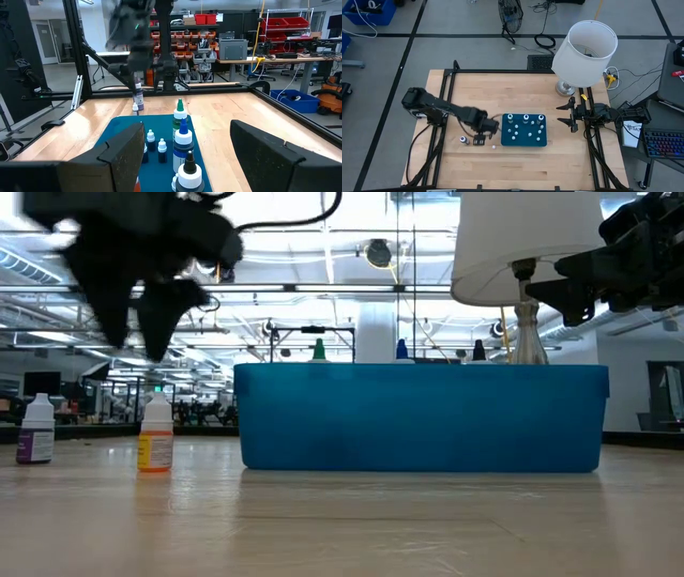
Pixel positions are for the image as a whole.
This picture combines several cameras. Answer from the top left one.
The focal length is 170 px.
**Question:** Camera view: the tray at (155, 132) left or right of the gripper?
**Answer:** Left.

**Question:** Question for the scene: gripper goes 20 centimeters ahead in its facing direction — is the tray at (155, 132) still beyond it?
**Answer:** Yes.

